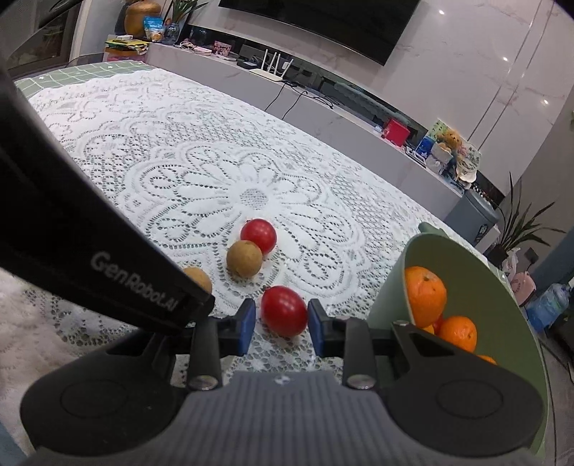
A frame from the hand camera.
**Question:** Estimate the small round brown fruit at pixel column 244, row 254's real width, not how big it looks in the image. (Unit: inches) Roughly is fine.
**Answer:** Approximately 1 in.

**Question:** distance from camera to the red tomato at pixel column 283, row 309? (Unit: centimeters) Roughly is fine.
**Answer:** 14 cm from the camera.

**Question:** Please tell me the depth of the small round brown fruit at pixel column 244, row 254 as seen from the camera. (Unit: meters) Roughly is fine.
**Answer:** 0.18 m or so.

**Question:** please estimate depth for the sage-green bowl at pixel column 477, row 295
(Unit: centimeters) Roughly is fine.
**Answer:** I'd estimate 21 cm.

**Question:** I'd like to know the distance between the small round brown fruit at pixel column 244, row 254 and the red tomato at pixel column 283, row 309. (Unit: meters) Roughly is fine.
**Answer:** About 0.06 m apart.

